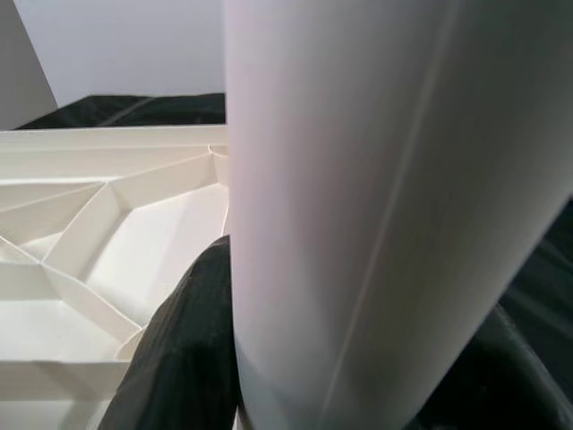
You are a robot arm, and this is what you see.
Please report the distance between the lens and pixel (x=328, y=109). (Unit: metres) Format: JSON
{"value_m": 0.046}
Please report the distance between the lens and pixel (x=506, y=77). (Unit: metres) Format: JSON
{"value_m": 0.040}
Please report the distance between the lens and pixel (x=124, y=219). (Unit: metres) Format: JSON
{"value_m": 0.303}
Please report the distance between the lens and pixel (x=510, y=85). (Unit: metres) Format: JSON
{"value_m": 0.041}
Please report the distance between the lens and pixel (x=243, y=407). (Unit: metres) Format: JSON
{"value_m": 0.064}
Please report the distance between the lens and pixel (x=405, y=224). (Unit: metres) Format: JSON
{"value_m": 0.050}
